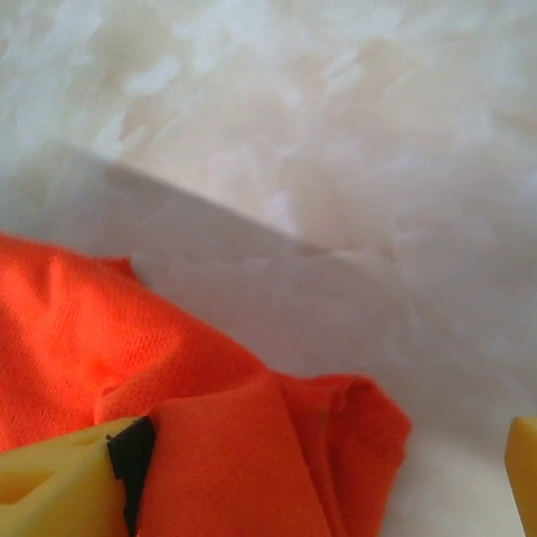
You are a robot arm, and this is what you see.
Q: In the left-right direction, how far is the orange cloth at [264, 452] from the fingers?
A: Left 0.5 inches
